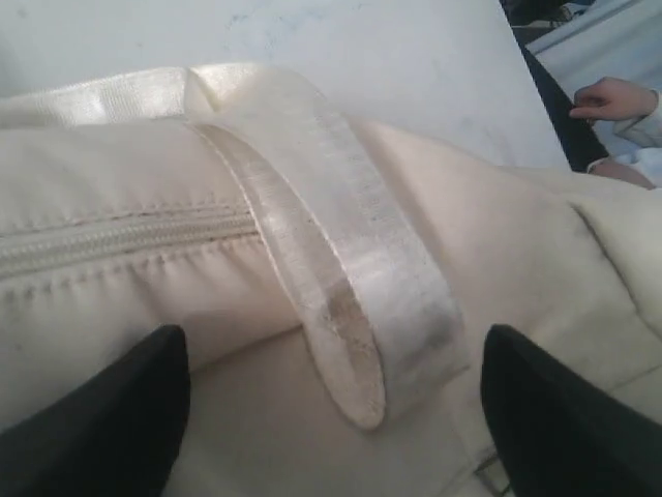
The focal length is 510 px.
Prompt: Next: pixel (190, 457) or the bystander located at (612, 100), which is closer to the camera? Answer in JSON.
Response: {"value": "pixel (190, 457)"}

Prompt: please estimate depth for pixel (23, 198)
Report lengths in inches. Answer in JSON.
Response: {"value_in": 4.5}

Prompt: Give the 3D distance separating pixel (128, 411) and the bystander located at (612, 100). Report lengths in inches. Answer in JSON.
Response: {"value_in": 38.9}

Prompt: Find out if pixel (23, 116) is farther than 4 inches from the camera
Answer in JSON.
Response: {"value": true}

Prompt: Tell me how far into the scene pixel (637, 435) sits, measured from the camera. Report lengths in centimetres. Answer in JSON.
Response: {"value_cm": 7.4}

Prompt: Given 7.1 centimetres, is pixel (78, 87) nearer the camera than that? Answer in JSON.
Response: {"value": false}

